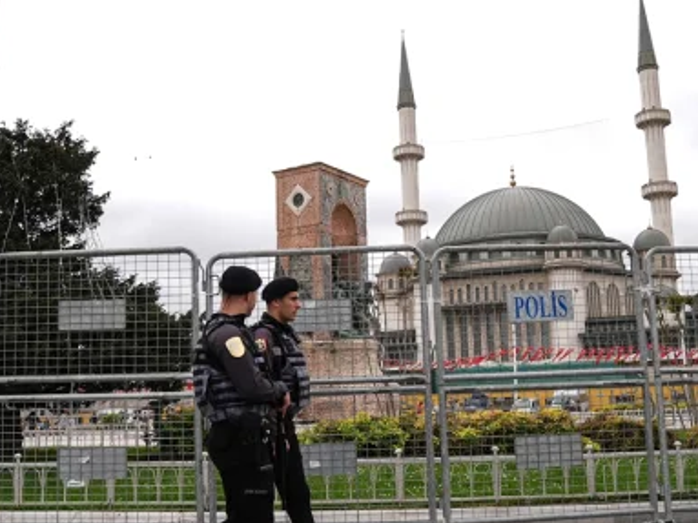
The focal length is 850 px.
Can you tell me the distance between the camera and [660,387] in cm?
645

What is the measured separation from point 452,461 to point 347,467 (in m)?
0.84

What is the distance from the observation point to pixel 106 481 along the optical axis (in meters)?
6.36

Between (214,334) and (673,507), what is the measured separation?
413 centimetres

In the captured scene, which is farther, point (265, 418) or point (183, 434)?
point (183, 434)

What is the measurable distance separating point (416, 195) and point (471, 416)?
67547mm

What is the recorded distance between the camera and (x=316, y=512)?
659 centimetres

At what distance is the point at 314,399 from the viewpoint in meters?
6.31

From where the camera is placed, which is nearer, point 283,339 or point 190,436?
point 283,339

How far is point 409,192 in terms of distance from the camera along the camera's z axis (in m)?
73.5

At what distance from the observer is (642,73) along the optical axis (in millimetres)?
68722

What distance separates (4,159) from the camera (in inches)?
791

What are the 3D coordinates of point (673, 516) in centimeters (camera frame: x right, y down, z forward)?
(246, 194, 646)

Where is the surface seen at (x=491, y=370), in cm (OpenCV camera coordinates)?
(107, 83, 644)

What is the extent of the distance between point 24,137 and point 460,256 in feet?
53.2

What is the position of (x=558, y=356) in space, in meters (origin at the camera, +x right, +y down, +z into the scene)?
(1.58, 0.72, 6.42)

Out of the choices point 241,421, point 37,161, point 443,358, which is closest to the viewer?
point 241,421

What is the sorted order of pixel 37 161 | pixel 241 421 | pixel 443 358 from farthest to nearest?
1. pixel 37 161
2. pixel 443 358
3. pixel 241 421

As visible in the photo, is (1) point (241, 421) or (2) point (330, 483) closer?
(1) point (241, 421)

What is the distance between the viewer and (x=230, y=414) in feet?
14.2

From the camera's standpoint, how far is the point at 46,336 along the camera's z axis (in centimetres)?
645

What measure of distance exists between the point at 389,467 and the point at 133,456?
1.94 m

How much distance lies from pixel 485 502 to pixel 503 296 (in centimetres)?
157
